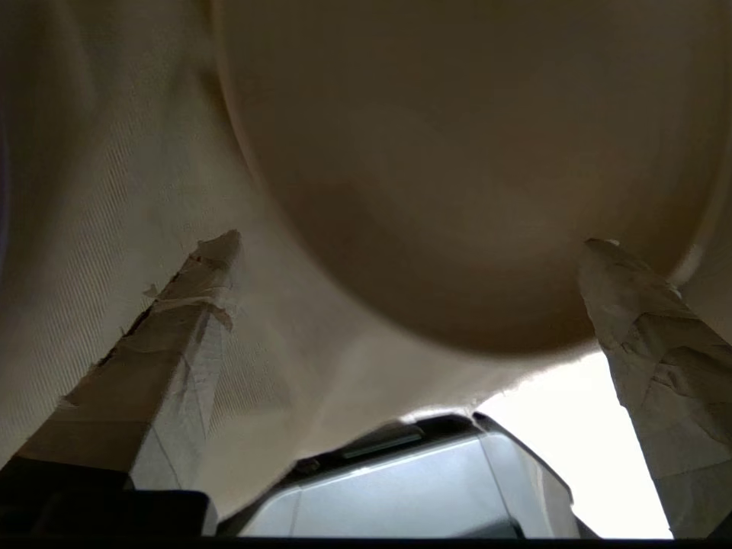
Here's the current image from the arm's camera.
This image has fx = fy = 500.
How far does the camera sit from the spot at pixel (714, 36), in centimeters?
20.1
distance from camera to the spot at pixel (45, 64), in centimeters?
12.7
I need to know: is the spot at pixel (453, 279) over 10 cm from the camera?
Yes.
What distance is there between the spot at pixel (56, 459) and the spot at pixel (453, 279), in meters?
0.134
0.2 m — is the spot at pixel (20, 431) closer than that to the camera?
Yes.
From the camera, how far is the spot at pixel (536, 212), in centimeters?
19.6
